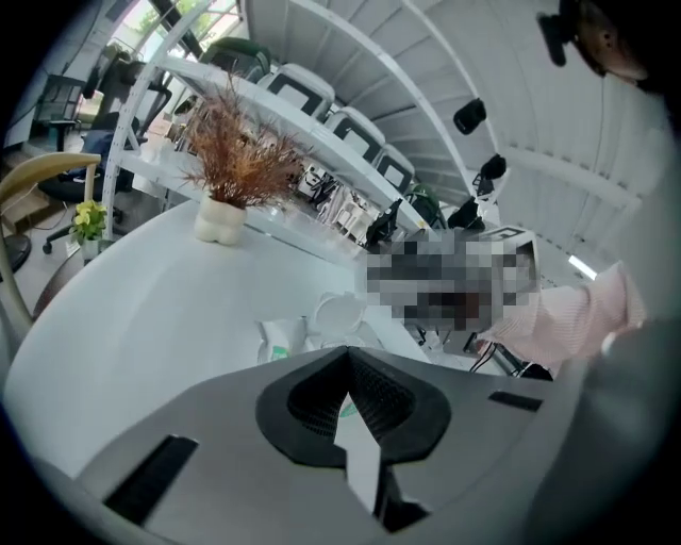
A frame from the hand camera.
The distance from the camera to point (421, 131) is 64.9 cm.
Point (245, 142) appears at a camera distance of 18.2 cm.
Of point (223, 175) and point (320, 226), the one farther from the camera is point (320, 226).
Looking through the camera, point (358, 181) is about 83.4 cm away.
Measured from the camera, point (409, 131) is 71.9 cm away.
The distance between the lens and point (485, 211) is 270.4 cm.
